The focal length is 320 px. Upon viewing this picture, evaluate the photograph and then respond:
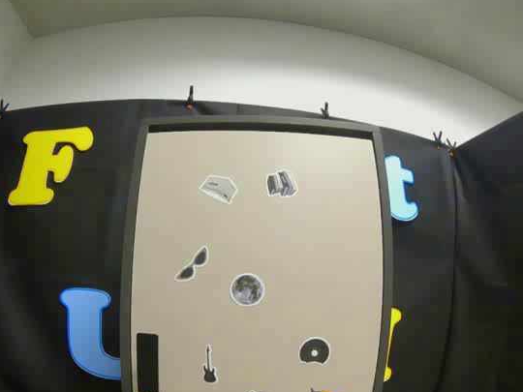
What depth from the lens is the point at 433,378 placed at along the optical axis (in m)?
0.851

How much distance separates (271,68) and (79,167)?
0.907m

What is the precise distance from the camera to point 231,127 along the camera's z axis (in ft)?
1.567

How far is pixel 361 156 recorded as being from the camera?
18.55 inches

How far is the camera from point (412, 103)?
1387mm

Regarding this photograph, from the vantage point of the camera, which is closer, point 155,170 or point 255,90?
point 155,170

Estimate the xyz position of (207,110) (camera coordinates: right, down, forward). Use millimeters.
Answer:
(-182, -349, 1070)

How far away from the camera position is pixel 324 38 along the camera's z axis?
1.464 metres

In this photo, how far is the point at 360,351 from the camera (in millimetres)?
365

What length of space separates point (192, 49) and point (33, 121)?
0.760 meters

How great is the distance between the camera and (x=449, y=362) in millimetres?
859

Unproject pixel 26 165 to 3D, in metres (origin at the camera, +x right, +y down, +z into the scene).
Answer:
(-0.790, -0.175, 0.878)

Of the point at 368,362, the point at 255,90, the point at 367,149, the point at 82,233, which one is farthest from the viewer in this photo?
the point at 255,90

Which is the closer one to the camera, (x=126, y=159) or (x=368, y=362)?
(x=368, y=362)

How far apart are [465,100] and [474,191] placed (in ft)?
2.823

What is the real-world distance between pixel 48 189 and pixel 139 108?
17.36 inches

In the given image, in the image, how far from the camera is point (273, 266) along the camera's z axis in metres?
0.406

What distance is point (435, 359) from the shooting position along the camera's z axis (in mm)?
881

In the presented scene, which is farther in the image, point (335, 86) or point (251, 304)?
point (335, 86)

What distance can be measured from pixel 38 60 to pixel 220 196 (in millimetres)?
1624

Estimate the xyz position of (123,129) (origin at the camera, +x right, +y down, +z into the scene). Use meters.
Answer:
(-0.451, -0.279, 0.986)

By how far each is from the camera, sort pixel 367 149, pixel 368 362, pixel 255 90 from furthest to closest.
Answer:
pixel 255 90 → pixel 367 149 → pixel 368 362

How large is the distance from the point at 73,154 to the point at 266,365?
0.942 metres
